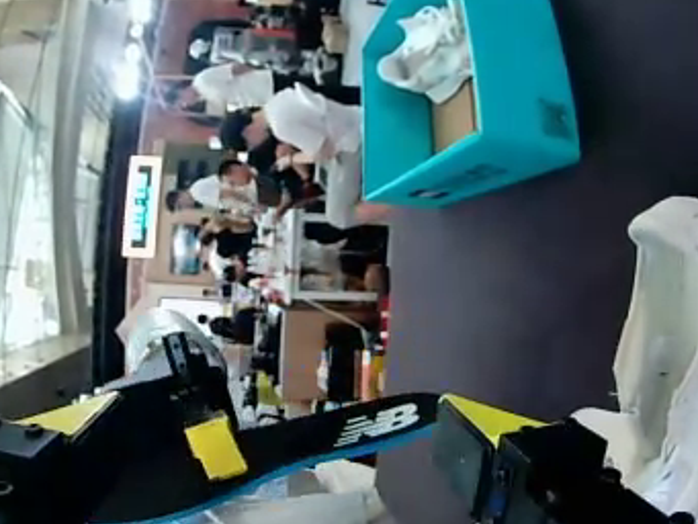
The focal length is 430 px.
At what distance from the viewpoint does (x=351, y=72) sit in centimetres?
382.9

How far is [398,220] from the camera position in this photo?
942mm

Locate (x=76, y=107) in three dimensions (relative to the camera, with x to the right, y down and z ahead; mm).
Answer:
(-3747, -2180, 4875)

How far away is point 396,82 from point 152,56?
608.5 cm

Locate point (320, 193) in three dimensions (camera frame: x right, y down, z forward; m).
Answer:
(-0.180, -0.440, 2.747)

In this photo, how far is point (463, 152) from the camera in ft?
1.390

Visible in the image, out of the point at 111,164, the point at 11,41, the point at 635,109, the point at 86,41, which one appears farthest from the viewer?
the point at 111,164

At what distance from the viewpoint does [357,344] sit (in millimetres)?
2612

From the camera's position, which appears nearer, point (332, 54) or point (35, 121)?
point (332, 54)

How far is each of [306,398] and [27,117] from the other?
5228mm

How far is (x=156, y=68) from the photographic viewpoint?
17.503ft

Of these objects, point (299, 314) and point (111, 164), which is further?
point (111, 164)

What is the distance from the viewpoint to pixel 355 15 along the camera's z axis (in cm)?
373.3

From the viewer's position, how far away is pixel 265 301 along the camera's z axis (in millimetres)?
3363

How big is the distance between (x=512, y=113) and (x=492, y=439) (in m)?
0.377

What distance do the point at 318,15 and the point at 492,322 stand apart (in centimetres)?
465.2

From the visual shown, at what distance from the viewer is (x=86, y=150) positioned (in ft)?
17.683

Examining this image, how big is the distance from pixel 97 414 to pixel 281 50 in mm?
5086

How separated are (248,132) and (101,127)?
4.556 m

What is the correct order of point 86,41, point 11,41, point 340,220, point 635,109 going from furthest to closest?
point 86,41
point 11,41
point 340,220
point 635,109

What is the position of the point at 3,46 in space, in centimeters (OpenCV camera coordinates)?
(-446.6, -289.4, 379.0)

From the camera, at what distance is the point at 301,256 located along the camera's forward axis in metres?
2.891

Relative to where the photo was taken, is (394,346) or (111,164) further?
(111,164)
